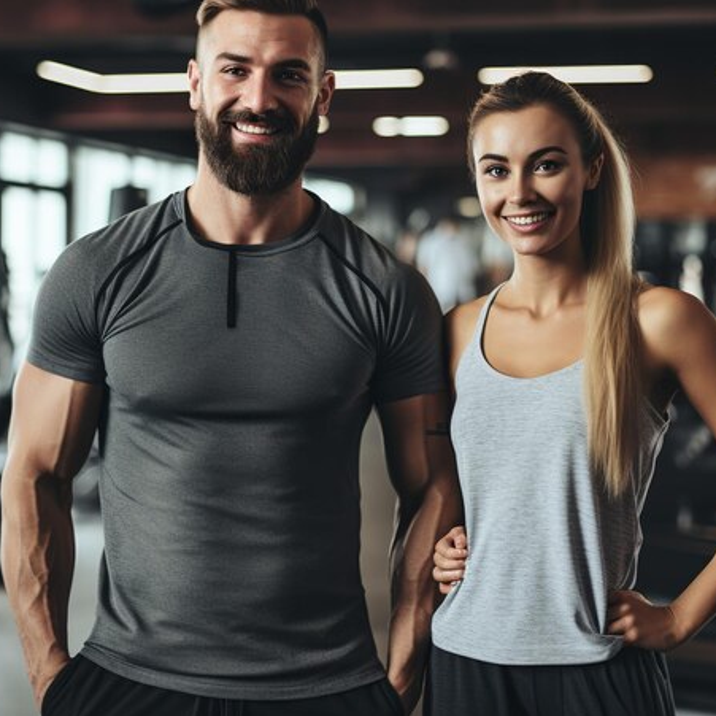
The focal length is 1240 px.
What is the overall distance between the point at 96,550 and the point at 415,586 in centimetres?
399

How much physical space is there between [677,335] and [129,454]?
0.63 m

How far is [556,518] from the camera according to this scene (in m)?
1.37

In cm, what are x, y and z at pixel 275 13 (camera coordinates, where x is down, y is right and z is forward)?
(-38, -9, 139)

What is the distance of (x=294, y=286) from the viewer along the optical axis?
1.41 meters

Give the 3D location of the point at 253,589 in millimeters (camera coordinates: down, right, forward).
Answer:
(255, -115, 1370)

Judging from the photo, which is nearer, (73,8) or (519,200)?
(519,200)

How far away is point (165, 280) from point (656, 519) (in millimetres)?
3237

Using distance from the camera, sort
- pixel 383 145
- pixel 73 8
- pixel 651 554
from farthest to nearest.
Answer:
pixel 383 145
pixel 73 8
pixel 651 554

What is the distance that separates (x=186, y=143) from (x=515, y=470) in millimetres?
13472

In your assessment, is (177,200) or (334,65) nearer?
(177,200)

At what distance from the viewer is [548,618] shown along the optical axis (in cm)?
137

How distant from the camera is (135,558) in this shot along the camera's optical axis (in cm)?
141

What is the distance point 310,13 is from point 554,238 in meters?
0.38

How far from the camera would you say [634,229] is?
59.8 inches

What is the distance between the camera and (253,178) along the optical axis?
4.58 ft

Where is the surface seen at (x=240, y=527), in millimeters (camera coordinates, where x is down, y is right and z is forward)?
(187, -129, 1369)

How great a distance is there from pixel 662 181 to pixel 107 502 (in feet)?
45.4

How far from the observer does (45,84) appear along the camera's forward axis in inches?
424

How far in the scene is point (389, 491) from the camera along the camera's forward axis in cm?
680

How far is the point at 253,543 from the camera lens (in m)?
1.37

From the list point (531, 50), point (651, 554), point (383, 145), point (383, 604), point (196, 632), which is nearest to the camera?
point (196, 632)
